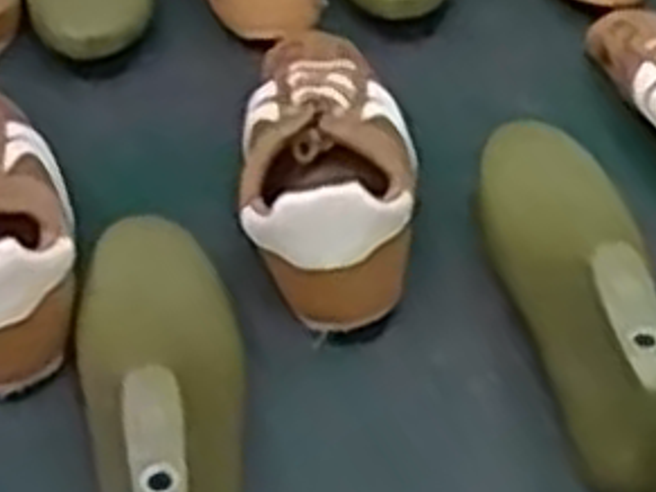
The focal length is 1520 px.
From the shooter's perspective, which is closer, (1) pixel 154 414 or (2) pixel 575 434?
(1) pixel 154 414

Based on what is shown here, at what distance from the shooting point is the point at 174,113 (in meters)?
0.995

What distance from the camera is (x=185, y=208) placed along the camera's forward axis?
932mm

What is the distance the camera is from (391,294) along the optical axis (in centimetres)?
84.1

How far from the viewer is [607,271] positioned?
0.741 meters

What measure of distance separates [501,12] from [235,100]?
215 millimetres

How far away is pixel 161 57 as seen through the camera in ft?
3.394

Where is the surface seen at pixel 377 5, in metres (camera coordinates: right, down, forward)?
(0.034, -0.164, 1.031)

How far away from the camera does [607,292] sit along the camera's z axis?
2.410 feet

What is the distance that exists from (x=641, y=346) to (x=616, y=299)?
26 millimetres

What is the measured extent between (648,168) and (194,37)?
12.66 inches

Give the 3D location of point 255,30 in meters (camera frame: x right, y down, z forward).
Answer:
(-0.050, -0.149, 1.047)

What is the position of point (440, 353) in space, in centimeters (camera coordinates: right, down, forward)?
(6.2, 5.8, 83.1)

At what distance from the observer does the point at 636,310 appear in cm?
74.0

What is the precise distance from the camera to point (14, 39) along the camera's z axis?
1008mm

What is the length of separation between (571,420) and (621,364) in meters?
0.048

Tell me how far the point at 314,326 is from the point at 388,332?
42 millimetres

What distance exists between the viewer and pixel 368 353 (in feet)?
2.768

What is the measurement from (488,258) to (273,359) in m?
0.136
